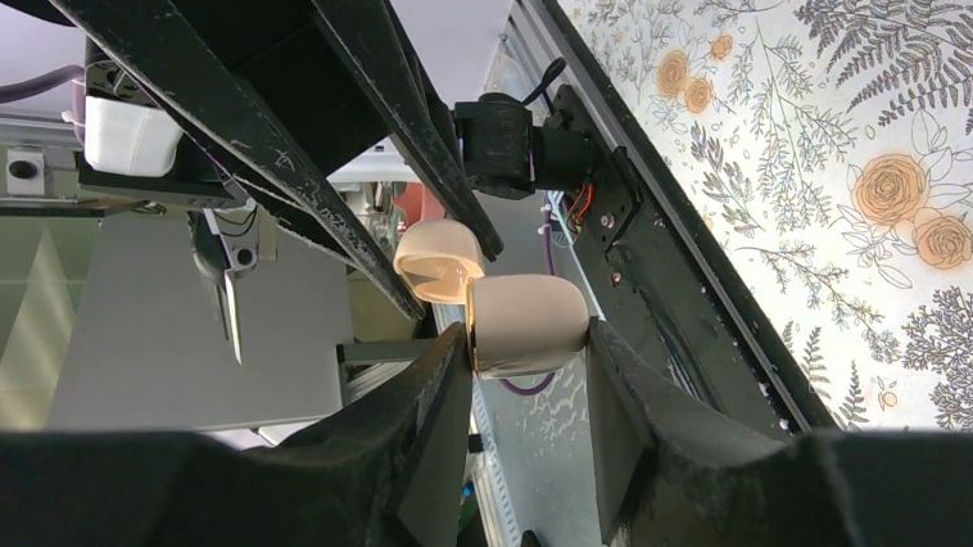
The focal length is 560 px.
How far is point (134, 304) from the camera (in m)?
1.314
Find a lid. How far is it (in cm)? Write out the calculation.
Position in the image: (437, 257)
Edge pixels: (393, 261), (484, 261)
Apparent span = 484 − 393 = 91 px
Physical span ≈ 2.4 cm
Depth = focal length × physical span / apparent span = 560 × 2.4 / 91 = 14.8 cm
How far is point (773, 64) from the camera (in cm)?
37.7
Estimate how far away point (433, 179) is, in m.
0.154
